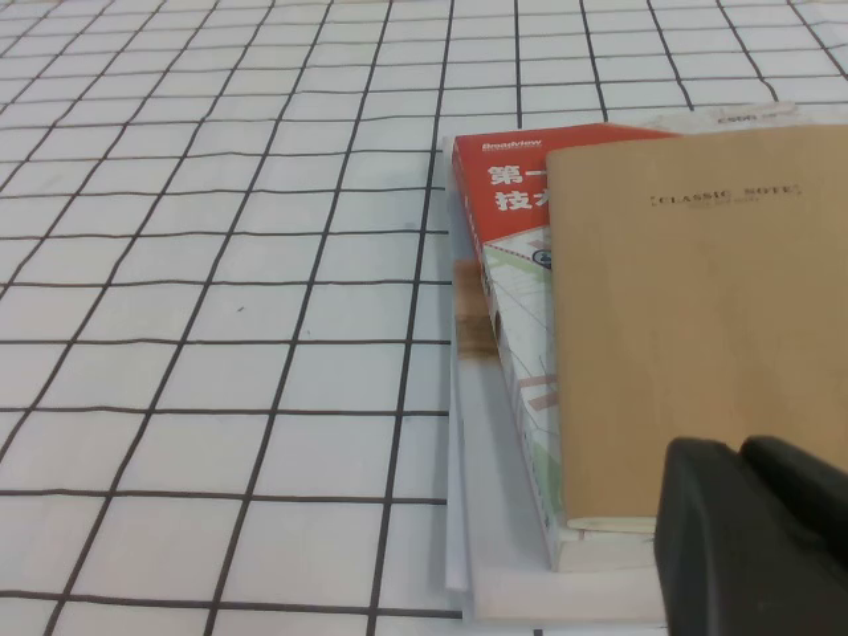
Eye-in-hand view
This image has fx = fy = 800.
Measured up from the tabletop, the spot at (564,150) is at 0.03 m.
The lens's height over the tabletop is 0.22 m.
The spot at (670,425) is 0.03 m above the tabletop.
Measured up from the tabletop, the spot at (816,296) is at 0.03 m.
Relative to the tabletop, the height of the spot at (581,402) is 0.03 m.
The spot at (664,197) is 0.03 m above the tabletop.
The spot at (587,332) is 0.03 m above the tabletop.
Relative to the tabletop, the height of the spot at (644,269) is 0.03 m.
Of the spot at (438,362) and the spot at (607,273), the spot at (438,362) is lower.
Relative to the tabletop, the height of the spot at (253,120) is 0.00 m.
